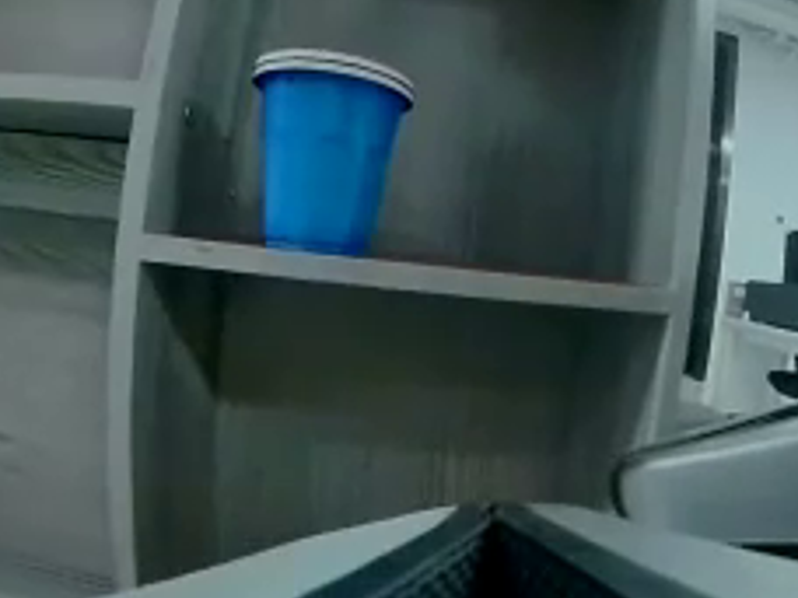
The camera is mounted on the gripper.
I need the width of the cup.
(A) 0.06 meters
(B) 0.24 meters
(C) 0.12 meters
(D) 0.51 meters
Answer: A
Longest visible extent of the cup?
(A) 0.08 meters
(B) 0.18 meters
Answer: A
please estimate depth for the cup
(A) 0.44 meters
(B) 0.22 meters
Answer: B
